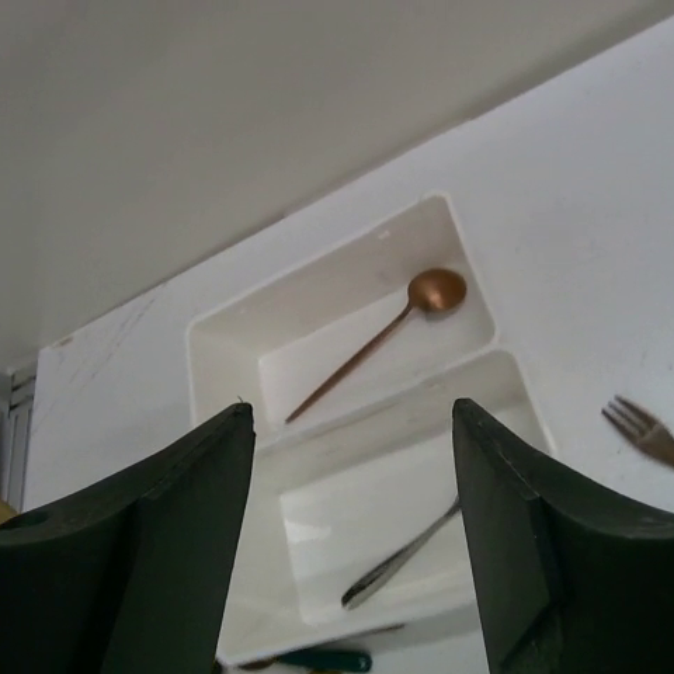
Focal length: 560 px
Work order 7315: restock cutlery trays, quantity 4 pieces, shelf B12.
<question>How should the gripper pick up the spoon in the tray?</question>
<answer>Close the fingers gently around the middle of its thin handle and lift it straight up so it clears the tray walls.</answer>
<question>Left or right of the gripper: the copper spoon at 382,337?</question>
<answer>right</answer>
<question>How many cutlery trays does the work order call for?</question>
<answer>4 pieces</answer>
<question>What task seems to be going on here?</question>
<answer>Cutlery seems to be getting sorted into the compartments of a white tray.</answer>
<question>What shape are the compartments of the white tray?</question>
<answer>Rectangular with rounded corners</answer>
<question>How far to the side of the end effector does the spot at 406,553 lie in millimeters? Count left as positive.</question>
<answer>-32</answer>
